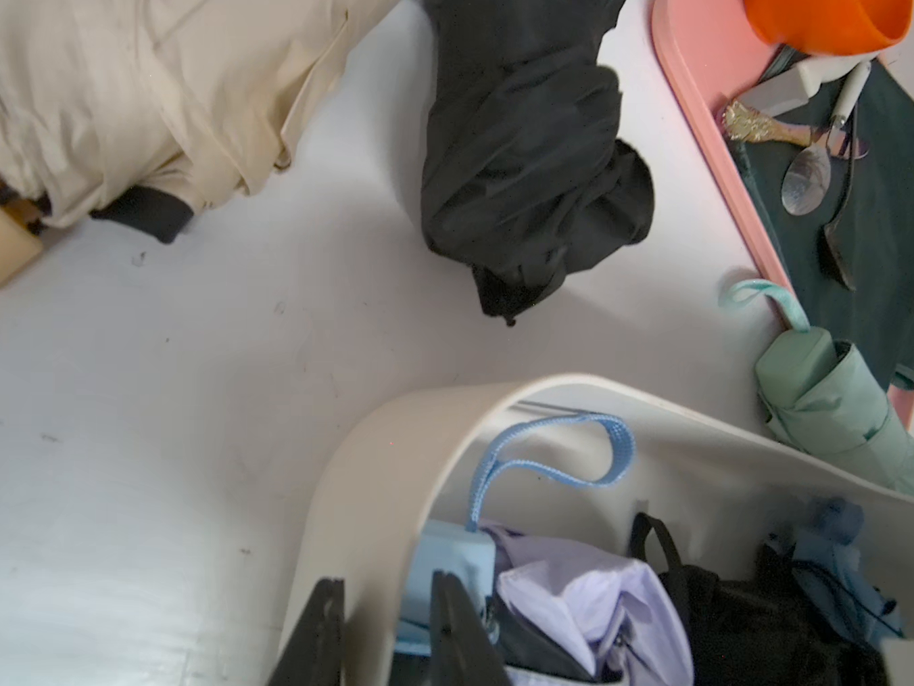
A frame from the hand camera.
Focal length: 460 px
Should you shift left or right to be lined up with the pink tray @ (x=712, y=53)?
Right

Is the pink tray still farther away than 40 centimetres along the line the tool tip is pointing? Write 1 for yes and 0 for no.
0

